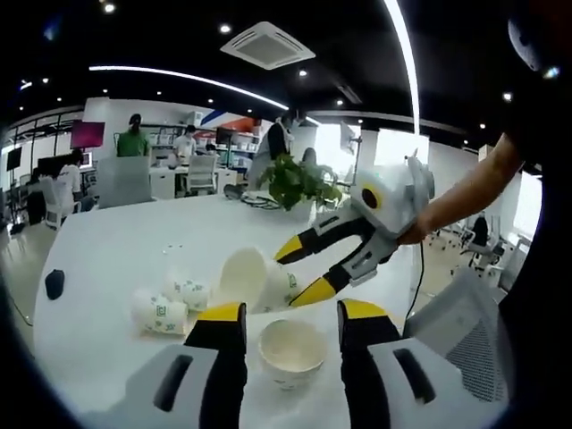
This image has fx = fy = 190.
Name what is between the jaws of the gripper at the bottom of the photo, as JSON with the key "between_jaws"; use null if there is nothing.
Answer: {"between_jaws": "white cup"}
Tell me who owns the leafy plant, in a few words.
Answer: Can't tell from the photo.
Can you tell how far the spot at pixel (224, 143) is from the camera? Use a full sentence.
Answer: The spot at pixel (224, 143) has a depth from the camera of 3.87 m.
How far does the white cup at (290, 350) lie from the point of view of this shot? Use a full sentence.
Answer: From where the picture was taken, the white cup at (290, 350) is about 0.15 m away.
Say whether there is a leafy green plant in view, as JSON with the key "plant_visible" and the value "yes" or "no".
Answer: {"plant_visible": "yes"}
Would you say the spot at pixel (387, 221) lies more than 0.3 m from where the camera is?
Answer: No
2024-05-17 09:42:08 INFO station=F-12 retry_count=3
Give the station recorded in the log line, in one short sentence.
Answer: The station is F-12.
quick check: the spot at pixel (349, 343) or the spot at pixel (391, 115) closer to cam? Use a full sentence.
Answer: Between the spot at pixel (349, 343) and the spot at pixel (391, 115), the one closer to the camera is the spot at pixel (349, 343).
